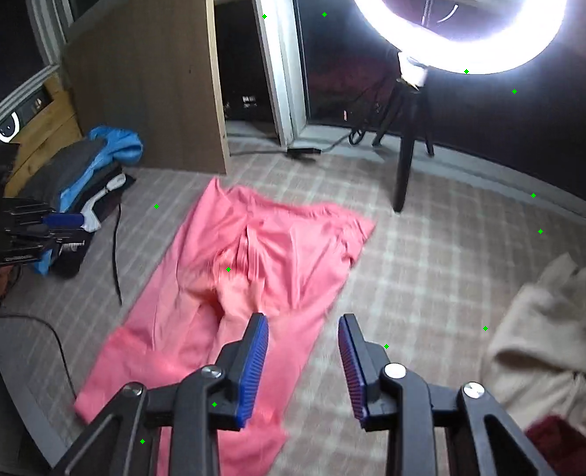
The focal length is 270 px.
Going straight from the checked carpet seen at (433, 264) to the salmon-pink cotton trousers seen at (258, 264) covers 0.225m.
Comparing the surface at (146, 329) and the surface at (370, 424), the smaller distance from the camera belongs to the surface at (370, 424).
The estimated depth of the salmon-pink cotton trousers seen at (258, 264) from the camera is 0.337m.
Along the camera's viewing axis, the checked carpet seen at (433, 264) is 0.315m out.
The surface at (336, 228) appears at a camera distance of 0.357m.
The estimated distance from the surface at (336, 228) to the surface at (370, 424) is 0.307m.
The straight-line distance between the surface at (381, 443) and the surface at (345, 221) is 0.278m.
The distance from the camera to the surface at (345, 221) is 0.363m.
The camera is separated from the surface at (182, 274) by 0.345m.
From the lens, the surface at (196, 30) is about 0.309m away.
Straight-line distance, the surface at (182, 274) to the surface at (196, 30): 0.372m.
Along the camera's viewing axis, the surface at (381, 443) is 0.201m out.
